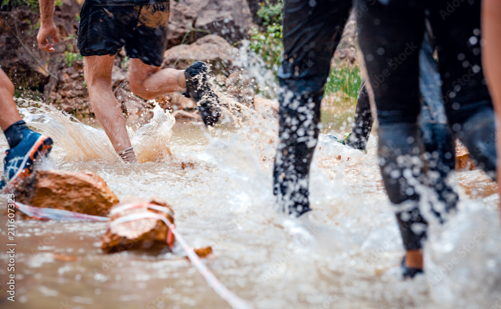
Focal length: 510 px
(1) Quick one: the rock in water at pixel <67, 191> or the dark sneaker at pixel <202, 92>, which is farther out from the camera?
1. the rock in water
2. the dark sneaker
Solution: 2. the dark sneaker
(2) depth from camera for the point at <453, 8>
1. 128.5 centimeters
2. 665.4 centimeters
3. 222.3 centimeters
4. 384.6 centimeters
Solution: 1. 128.5 centimeters
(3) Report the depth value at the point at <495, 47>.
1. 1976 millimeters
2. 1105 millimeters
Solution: 2. 1105 millimeters
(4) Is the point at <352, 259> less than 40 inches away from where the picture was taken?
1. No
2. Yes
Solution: 1. No
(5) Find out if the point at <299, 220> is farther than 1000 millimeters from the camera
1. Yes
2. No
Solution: 1. Yes
